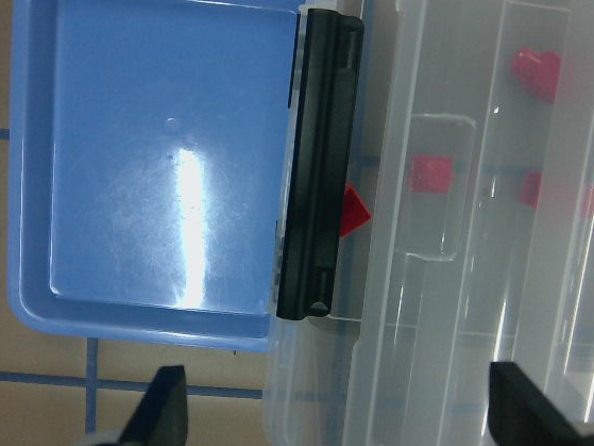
> what's the in-plane offset to the tiny bright red plastic block from the tool tip's line
197 millimeters right, 136 millimeters up
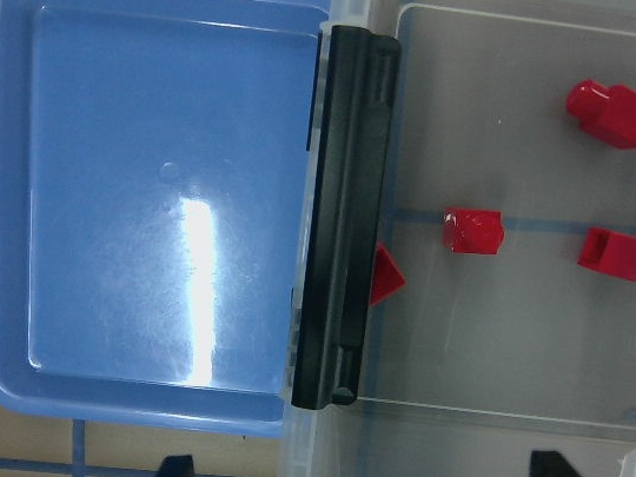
> what's the in-plane offset to the knob-topped red block from the tool tip's line
93 millimeters right, 59 millimeters up
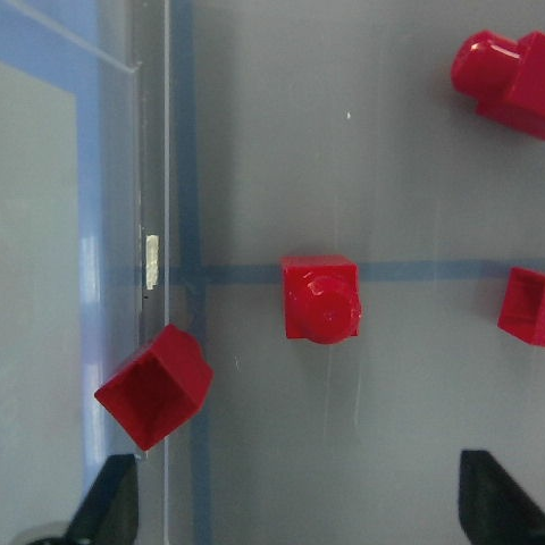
> what's the in-plane offset to the tiny bright red plastic block seen at [320, 298] from the tool tip's line
14 millimeters right, 43 millimeters up
